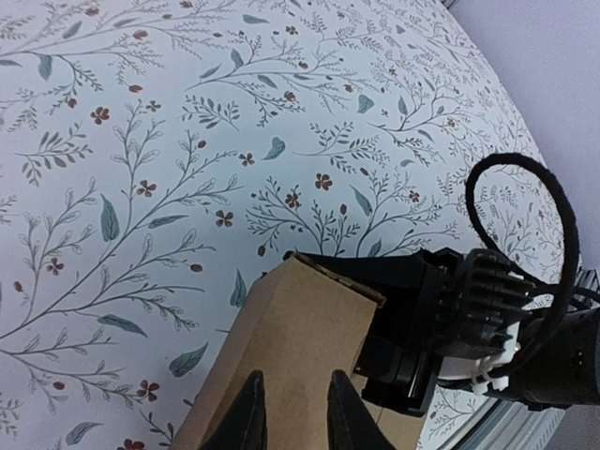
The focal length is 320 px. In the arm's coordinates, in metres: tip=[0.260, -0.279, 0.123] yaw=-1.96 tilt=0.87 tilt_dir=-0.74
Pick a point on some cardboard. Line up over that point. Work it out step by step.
Cardboard: at (301, 327)
Going straight down, the gripper lands at: (229, 358)
Gap right in the image ≈ 0.023 m
Gap up in the image ≈ 0.021 m
Image right, in the arm's axes = (cos(yaw), sin(yaw)) = (cos(-1.96), sin(-1.96)) = (-0.379, -0.925)
Image up, in the arm's axes = (-sin(yaw), cos(yaw)) = (0.925, -0.379)
Move = gap right · image right + gap up · image up = 0.023 · (-0.379, -0.925) + 0.021 · (0.925, -0.379) = (0.011, -0.029) m
Goal = tip + move = (0.260, -0.279) + (0.011, -0.029) = (0.271, -0.308) m
Distance to move = √(0.011² + (-0.029)²) = 0.031 m
Already lined up (within 0.02 m)? 0.031 ≥ 0.02, so no
